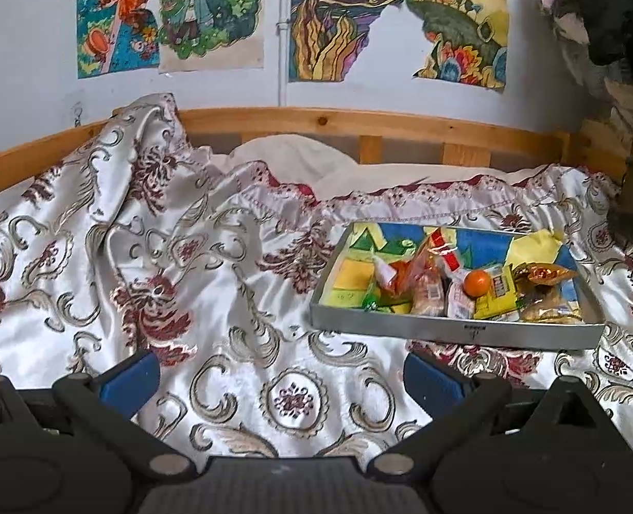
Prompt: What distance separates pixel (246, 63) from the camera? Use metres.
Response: About 0.795 metres.

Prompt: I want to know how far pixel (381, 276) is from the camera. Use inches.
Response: About 17.4 inches.

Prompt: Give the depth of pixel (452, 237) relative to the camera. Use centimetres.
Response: About 59.9 centimetres.

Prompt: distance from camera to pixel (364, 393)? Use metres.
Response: About 0.337 metres.

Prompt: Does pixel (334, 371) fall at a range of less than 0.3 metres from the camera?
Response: No.

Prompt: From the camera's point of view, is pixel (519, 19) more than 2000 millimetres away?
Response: No.

